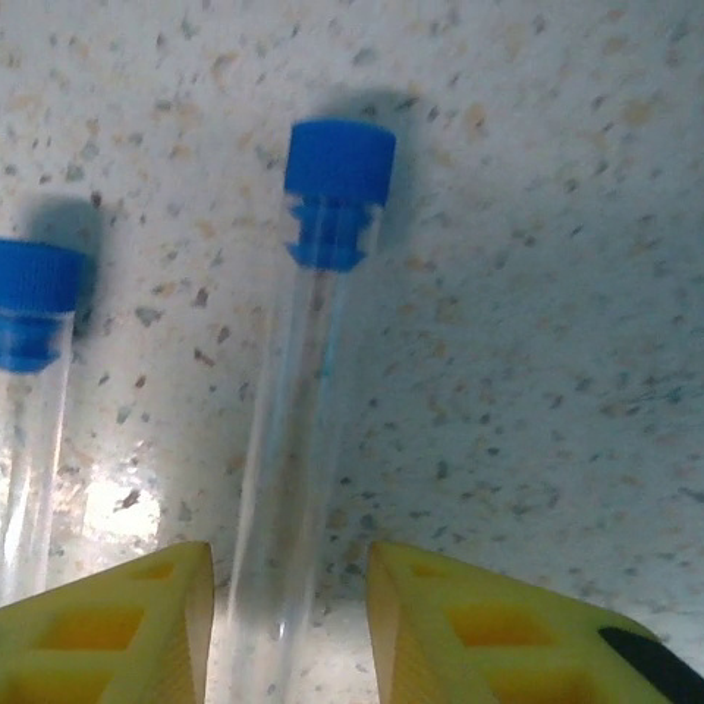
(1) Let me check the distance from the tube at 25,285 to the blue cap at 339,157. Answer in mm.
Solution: About 52mm.
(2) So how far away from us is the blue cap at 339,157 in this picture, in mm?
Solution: About 83mm.
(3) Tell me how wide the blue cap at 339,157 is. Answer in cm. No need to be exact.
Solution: About 1cm.
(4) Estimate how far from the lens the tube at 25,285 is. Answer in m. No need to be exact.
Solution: About 0.09m.
